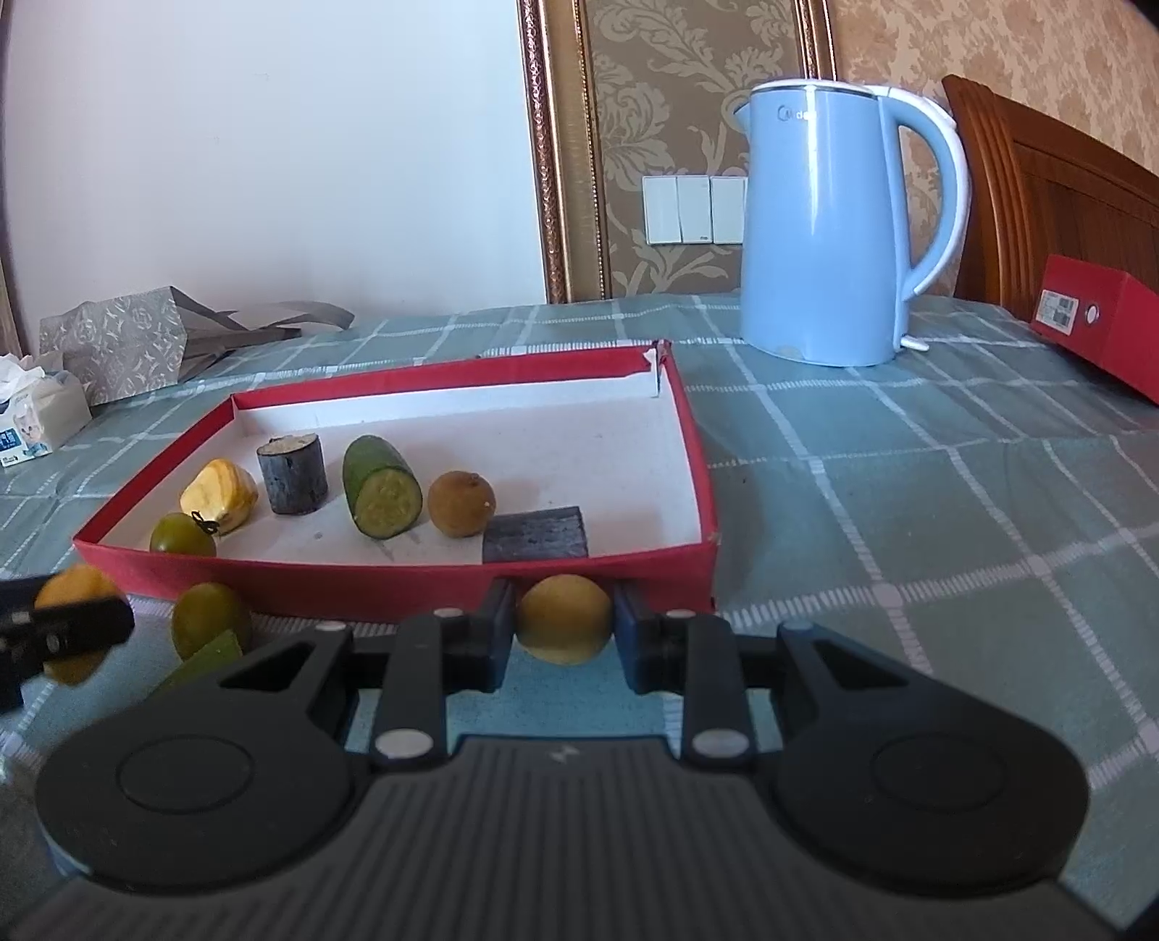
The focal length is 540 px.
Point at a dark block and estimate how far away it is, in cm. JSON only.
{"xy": [534, 535], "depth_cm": 18.2}
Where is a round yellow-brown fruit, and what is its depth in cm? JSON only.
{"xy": [564, 616], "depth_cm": 13.0}
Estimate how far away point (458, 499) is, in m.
0.231
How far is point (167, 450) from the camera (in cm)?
28.7
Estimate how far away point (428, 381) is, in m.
0.348
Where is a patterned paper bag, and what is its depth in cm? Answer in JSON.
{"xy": [122, 344], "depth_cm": 49.6}
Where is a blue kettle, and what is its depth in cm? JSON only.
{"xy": [833, 224], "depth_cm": 35.6}
